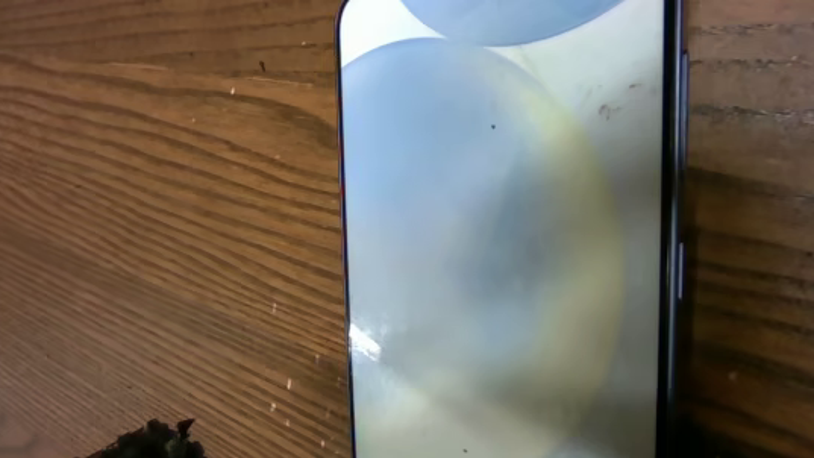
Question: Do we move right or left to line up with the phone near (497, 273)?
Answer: right

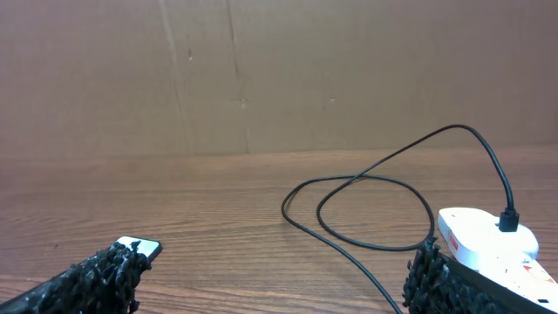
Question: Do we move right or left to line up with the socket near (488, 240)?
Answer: right

